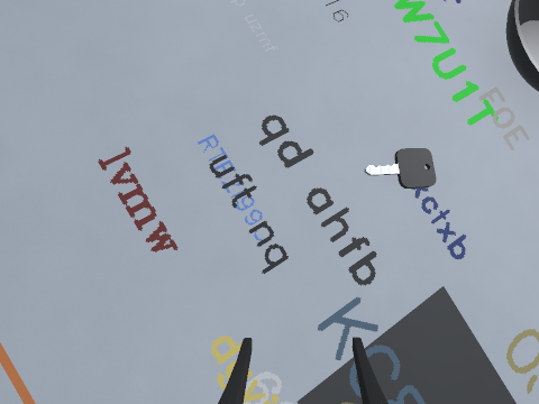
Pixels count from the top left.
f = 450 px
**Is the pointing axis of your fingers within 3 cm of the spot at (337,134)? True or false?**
False.

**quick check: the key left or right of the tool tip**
Right.

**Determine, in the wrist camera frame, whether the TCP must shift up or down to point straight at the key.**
Up.

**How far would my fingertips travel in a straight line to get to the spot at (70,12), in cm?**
21.3 cm.

